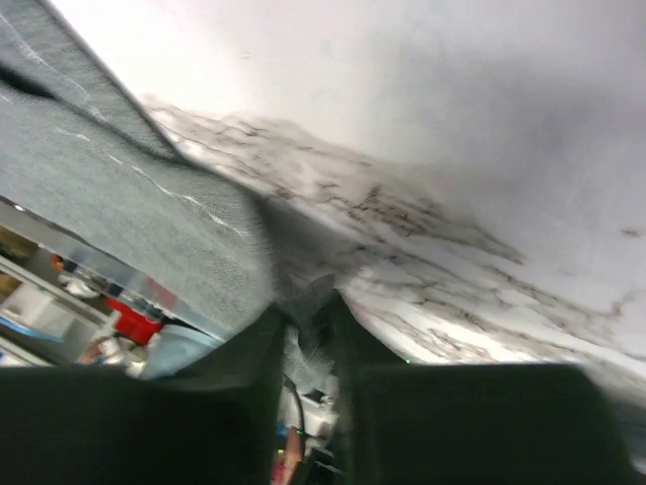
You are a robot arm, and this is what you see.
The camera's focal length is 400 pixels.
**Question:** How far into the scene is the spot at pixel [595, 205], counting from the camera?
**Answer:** 0.067 meters or so.

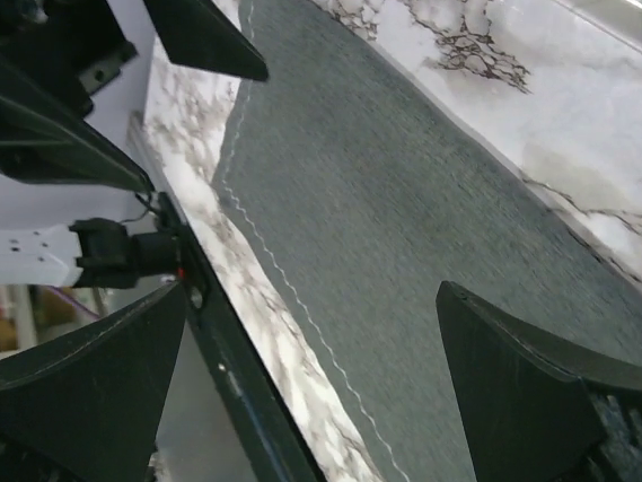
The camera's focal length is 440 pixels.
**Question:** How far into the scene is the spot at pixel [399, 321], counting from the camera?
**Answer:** 0.319 meters or so.

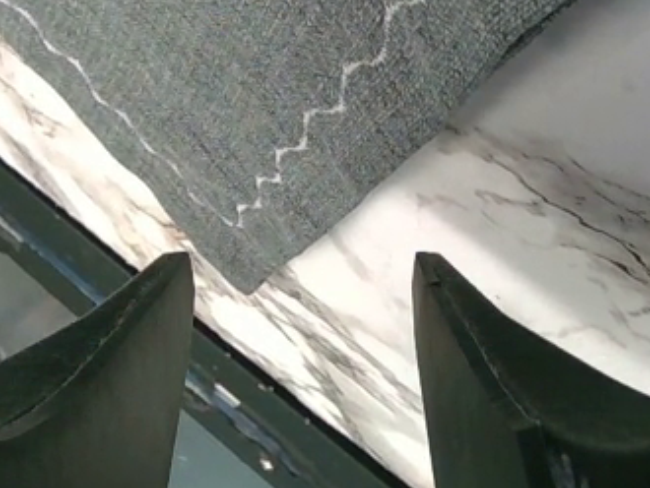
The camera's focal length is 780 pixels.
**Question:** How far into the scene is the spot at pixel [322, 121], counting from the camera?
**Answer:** 0.181 meters or so.

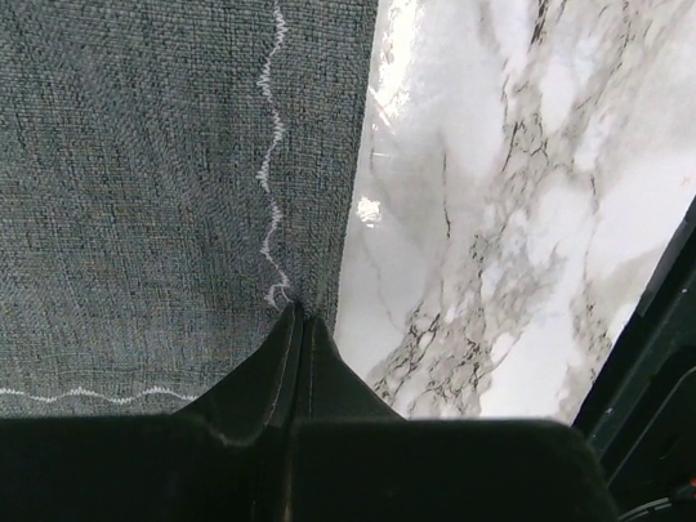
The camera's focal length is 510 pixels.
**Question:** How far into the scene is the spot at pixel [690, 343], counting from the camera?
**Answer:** 0.192 meters or so.

